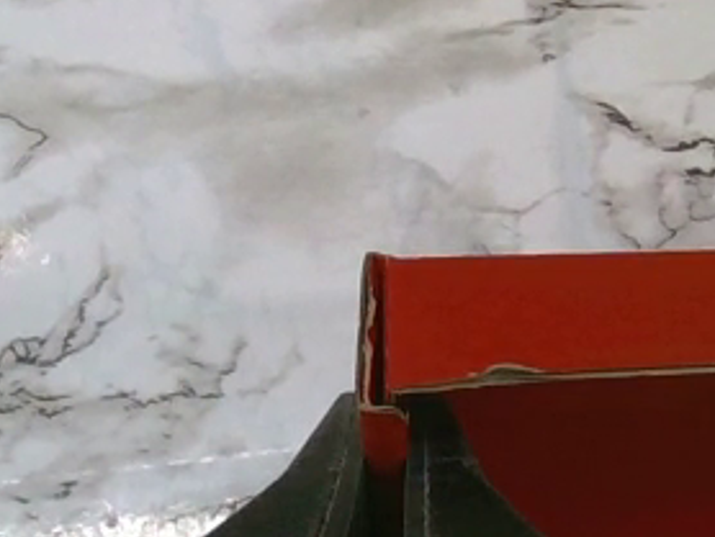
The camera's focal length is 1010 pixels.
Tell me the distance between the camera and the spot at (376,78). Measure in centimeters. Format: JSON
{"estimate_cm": 21.8}
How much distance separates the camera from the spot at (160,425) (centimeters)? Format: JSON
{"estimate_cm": 19.5}
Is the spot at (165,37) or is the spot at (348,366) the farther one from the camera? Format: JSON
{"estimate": "spot at (165,37)"}
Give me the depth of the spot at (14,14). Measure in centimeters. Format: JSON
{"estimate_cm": 23.3}
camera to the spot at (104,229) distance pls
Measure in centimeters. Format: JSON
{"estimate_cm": 21.1}
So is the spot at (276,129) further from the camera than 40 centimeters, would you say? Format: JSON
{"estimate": false}
